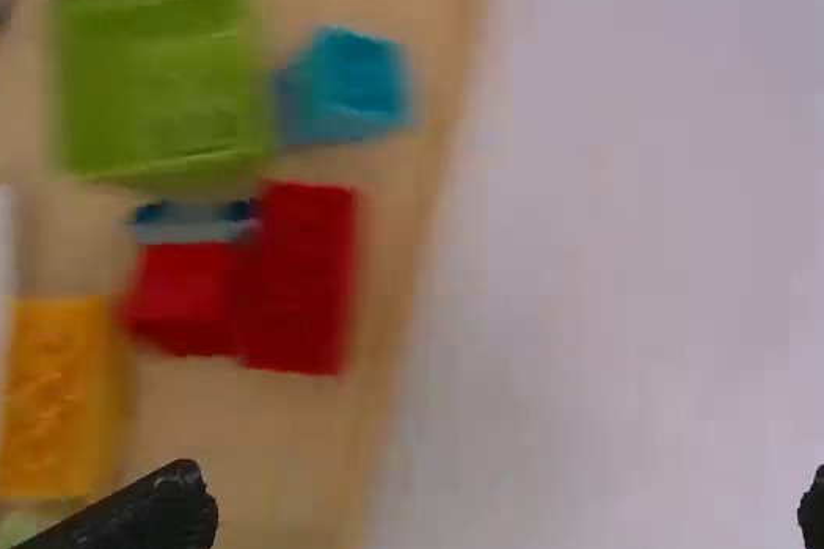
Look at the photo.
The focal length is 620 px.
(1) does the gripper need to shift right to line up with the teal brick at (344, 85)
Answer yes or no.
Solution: no
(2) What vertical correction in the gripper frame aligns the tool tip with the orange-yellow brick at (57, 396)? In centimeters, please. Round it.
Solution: down by 5 centimeters
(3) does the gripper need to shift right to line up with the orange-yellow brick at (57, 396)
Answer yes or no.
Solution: no
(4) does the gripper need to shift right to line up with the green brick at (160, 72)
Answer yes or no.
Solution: no
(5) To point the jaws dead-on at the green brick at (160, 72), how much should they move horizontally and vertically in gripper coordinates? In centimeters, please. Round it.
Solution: left by 12 centimeters, up by 4 centimeters
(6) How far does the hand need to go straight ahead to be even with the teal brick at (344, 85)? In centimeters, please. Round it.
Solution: 15 centimeters
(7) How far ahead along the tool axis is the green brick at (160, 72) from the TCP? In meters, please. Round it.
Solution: 0.16 meters
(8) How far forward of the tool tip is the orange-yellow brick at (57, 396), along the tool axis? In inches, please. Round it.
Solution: 4 inches
